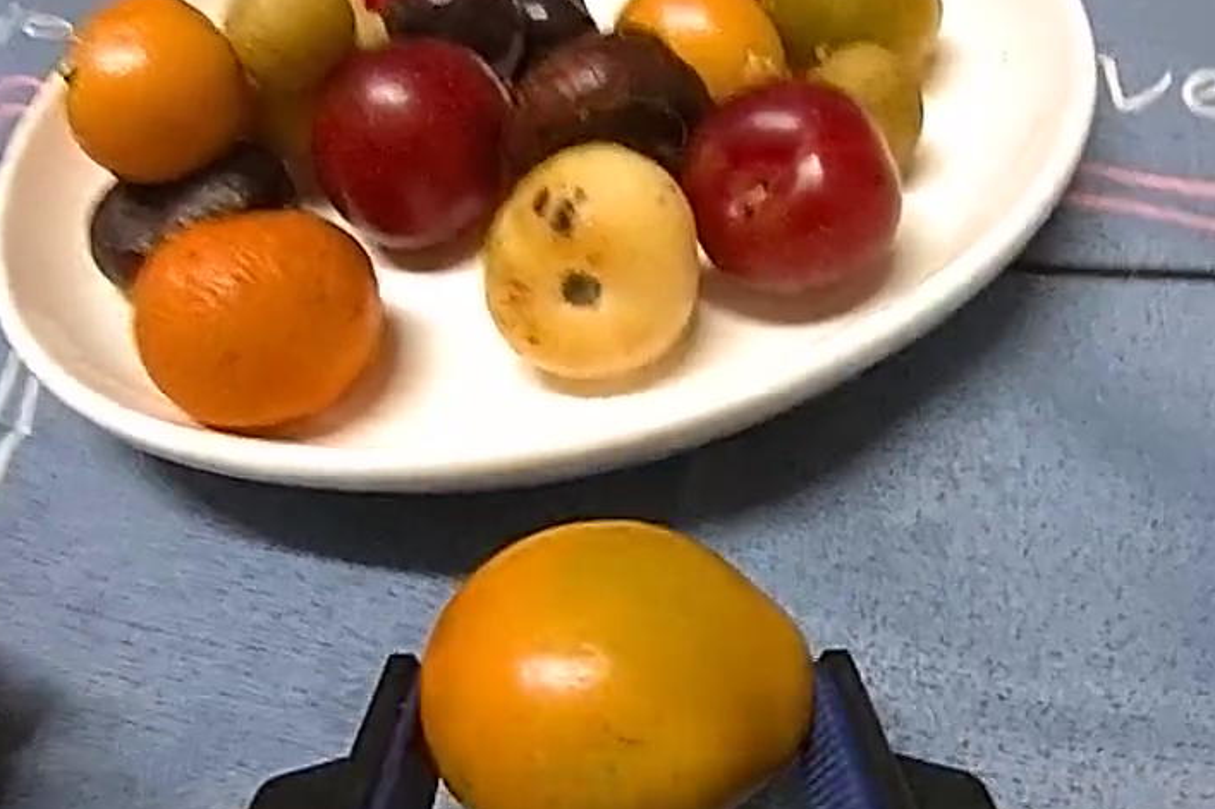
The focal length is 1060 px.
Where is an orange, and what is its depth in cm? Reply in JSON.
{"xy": [617, 686], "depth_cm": 9.8}
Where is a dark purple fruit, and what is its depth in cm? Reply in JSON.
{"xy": [129, 220], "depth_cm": 20.4}
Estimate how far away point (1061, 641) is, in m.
0.148
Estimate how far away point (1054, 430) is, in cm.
17.2
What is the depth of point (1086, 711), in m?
0.141
